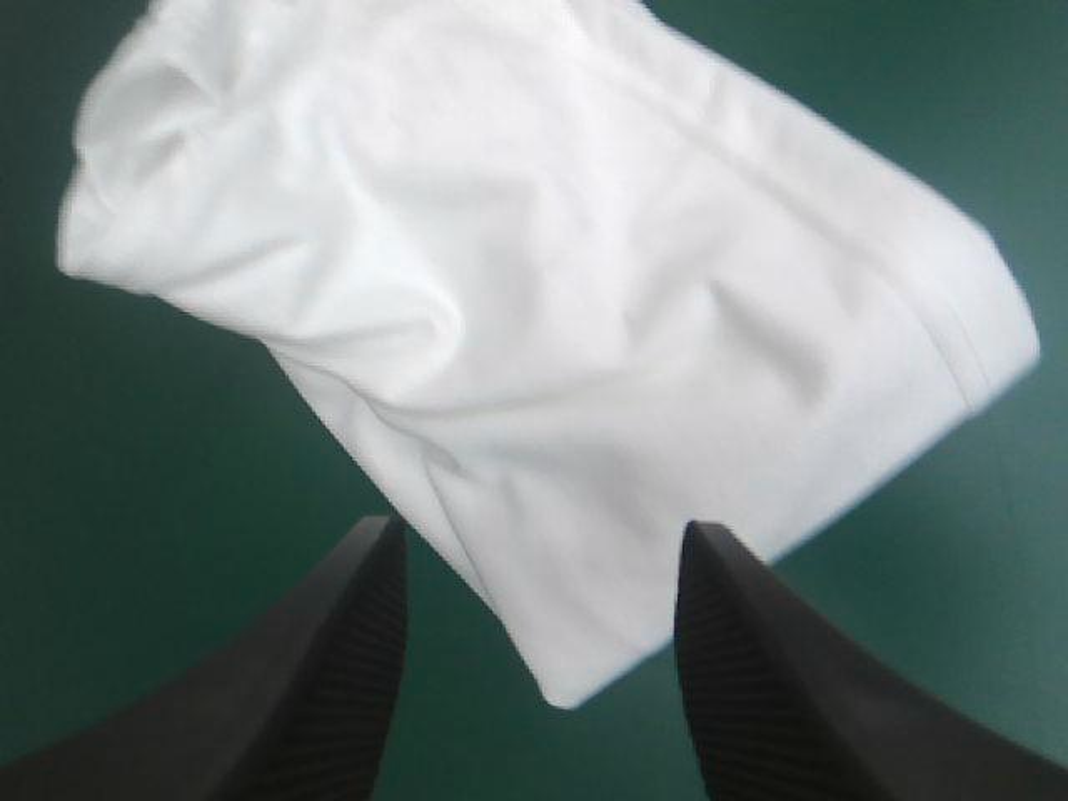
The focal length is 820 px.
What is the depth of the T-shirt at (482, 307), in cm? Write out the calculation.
True size: about 17.2 cm
Edges: (352, 455), (709, 52)
Size in pixels = sqrt((709 - 352)^2 + (455 - 52)^2) = 538 px
Distance = focal length * true size / size in pixels = 820 * 17.2 / 538 = 26.2 cm
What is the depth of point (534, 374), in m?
0.254
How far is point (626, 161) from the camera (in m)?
0.257
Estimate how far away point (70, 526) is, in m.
0.325
